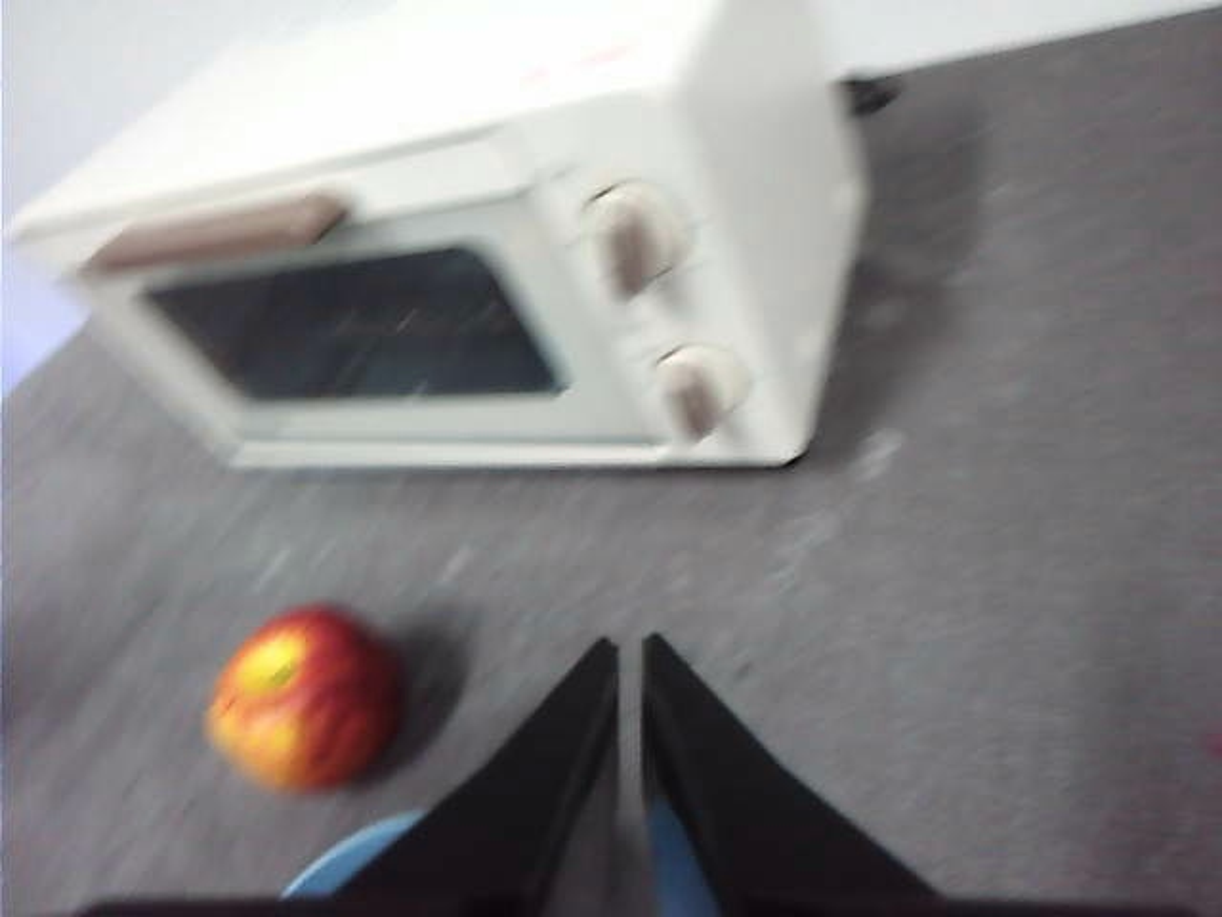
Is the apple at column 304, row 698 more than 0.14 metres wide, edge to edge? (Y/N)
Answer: N
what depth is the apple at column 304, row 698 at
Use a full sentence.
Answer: The apple at column 304, row 698 appears at a camera distance of 33.8 centimetres.
